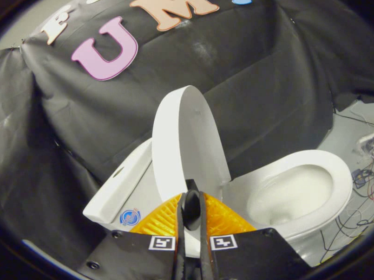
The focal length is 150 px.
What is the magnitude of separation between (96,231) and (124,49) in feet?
2.871

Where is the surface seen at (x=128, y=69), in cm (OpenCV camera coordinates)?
(-25.2, -33.7, 54.6)

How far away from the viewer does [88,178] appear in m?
0.593

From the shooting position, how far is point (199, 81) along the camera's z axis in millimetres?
591

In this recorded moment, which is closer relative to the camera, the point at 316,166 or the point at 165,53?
the point at 316,166

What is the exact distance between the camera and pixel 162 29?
1.515 ft

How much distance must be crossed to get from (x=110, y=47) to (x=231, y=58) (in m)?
0.545

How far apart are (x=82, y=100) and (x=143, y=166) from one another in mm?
526

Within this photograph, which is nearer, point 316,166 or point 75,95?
point 316,166

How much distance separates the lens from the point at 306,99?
0.636 meters

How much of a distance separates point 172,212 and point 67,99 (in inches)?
31.17

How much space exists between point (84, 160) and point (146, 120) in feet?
1.330

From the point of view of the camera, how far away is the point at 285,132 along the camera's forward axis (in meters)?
0.691

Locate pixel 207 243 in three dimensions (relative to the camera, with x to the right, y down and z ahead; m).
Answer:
(0.010, 0.067, 0.065)

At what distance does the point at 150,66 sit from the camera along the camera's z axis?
0.551 meters

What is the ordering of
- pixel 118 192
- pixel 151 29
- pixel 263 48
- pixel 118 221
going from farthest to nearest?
pixel 263 48
pixel 151 29
pixel 118 192
pixel 118 221

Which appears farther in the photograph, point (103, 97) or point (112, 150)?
point (112, 150)

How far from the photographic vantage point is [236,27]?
0.492 meters

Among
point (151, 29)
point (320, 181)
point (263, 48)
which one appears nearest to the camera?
point (320, 181)

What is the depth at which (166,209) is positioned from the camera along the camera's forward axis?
11.1cm

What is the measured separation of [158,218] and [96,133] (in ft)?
2.179

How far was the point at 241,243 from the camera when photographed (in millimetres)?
60

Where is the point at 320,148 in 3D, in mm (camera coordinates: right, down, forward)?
(820, 67, 677)
